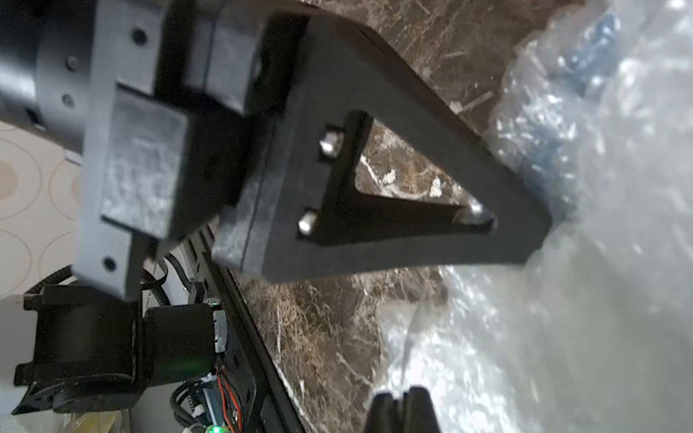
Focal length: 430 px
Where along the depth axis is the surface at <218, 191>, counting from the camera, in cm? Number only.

10.4

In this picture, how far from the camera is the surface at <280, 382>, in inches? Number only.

13.9

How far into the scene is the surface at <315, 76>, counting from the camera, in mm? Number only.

96

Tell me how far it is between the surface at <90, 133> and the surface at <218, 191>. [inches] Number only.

1.1

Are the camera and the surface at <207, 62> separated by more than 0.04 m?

yes

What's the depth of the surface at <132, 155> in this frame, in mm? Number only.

88

